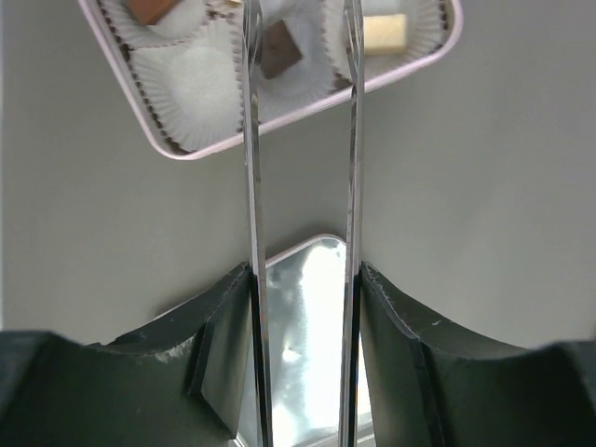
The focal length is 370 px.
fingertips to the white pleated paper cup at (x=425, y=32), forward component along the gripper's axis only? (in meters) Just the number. 0.141
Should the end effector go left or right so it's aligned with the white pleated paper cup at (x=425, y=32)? right
